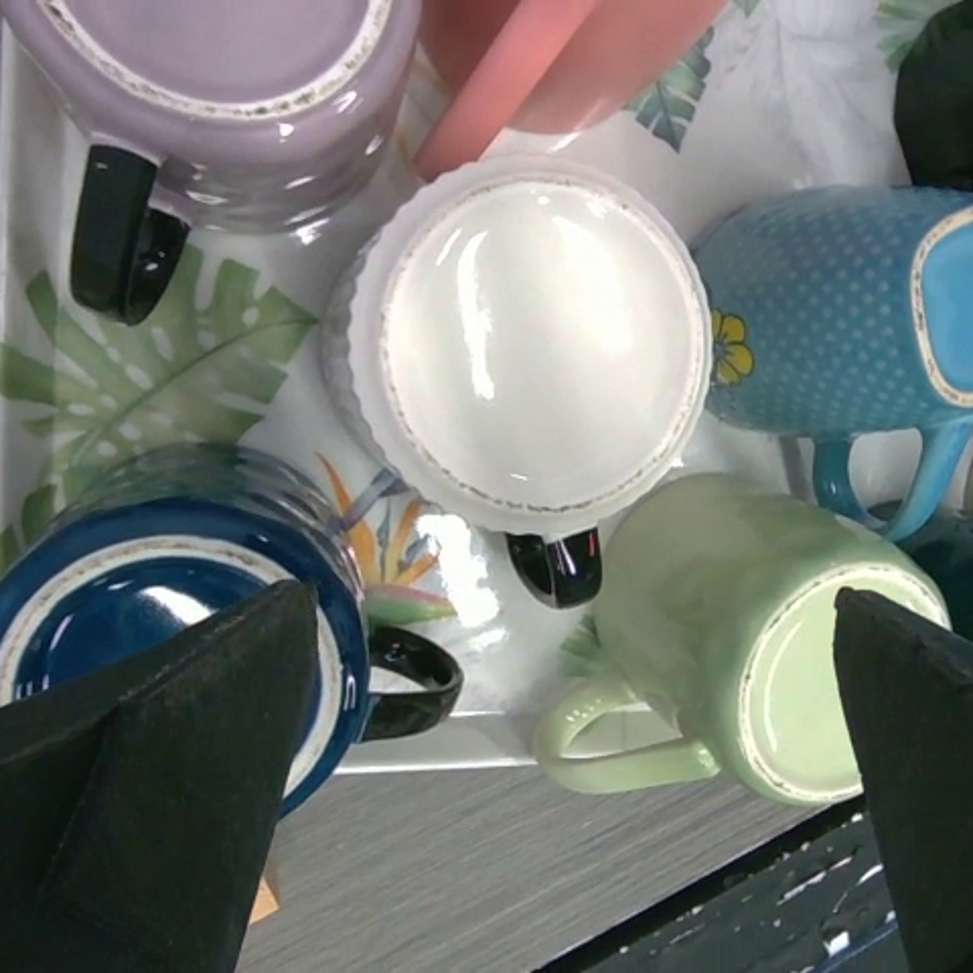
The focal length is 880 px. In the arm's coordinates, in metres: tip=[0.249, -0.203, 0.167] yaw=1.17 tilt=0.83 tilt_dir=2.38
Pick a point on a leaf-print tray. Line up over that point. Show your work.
Leaf-print tray: pixel (757, 122)
Going straight down, the gripper lands at: (416, 502)
Offset right in the picture ≈ 0.120 m
Offset up in the picture ≈ 0.130 m
Picture right, in the arm's axes = (cos(yaw), sin(yaw)) = (cos(1.17), sin(1.17)) = (0.390, 0.921)
Picture up, in the arm's axes = (-sin(yaw), cos(yaw)) = (-0.921, 0.390)
Move = offset right × picture right + offset up × picture up = 0.120 × (0.390, 0.921) + 0.130 × (-0.921, 0.390) = (-0.073, 0.161) m
Goal = tip + move = (0.249, -0.203) + (-0.073, 0.161) = (0.176, -0.042) m
Distance to move = √((-0.073)² + 0.161²) = 0.177 m
Already lined up (within 0.02 m)? 0.177 ≥ 0.02, so no
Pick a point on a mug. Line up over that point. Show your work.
Mug: pixel (882, 288)
Going straight down, the gripper lands at: (416, 502)
Offset right in the picture ≈ 0.099 m
Offset up in the picture ≈ 0.061 m
Picture right, in the arm's axes = (cos(yaw), sin(yaw)) = (cos(1.17), sin(1.17)) = (0.390, 0.921)
Picture up, in the arm's axes = (-sin(yaw), cos(yaw)) = (-0.921, 0.390)
Move = offset right × picture right + offset up × picture up = 0.099 × (0.390, 0.921) + 0.061 × (-0.921, 0.390) = (-0.018, 0.115) m
Goal = tip + move = (0.249, -0.203) + (-0.018, 0.115) = (0.231, -0.088) m
Distance to move = √((-0.018)² + 0.115²) = 0.116 m
Already lined up (within 0.02 m)? 0.116 ≥ 0.02, so no
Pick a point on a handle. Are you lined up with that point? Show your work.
Handle: pixel (130, 238)
Going straight down, the gripper lands at: (416, 502)
Offset right in the picture ≈ -0.074 m
Offset up in the picture ≈ 0.069 m
Picture right, in the arm's axes = (cos(yaw), sin(yaw)) = (cos(1.17), sin(1.17)) = (0.390, 0.921)
Picture up, in the arm's axes = (-sin(yaw), cos(yaw)) = (-0.921, 0.390)
Move = offset right × picture right + offset up × picture up = -0.074 × (0.390, 0.921) + 0.069 × (-0.921, 0.390) = (-0.092, -0.041) m
Goal = tip + move = (0.249, -0.203) + (-0.092, -0.041) = (0.157, -0.244) m
Distance to move = √((-0.092)² + (-0.041)²) = 0.101 m
Lined up (within 0.02 m)? 0.101 ≥ 0.02, so no
